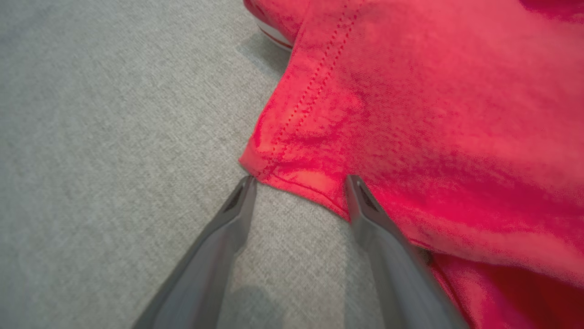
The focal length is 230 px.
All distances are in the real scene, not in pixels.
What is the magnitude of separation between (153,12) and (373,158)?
6.20 inches

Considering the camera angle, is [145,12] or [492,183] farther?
[145,12]

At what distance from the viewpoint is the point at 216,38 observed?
132 mm

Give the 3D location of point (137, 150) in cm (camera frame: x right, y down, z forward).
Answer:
(-6.8, -0.6, 9.9)

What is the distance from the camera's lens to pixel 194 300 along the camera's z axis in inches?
2.20

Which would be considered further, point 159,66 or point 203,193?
point 159,66

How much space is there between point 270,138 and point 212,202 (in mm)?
37

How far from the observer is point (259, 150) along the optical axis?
3.81 inches

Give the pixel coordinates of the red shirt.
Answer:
(410, 114)

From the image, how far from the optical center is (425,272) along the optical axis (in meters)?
0.06

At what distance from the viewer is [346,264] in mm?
91

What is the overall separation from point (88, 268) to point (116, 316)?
0.02 m

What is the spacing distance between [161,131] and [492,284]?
15.0 cm

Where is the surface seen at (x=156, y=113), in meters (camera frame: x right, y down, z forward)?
(-0.064, -0.024, 0.106)

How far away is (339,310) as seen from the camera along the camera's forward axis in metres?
0.08

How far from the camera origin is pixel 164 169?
3.80 inches

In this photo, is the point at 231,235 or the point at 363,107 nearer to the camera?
the point at 231,235

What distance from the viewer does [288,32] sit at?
104 mm
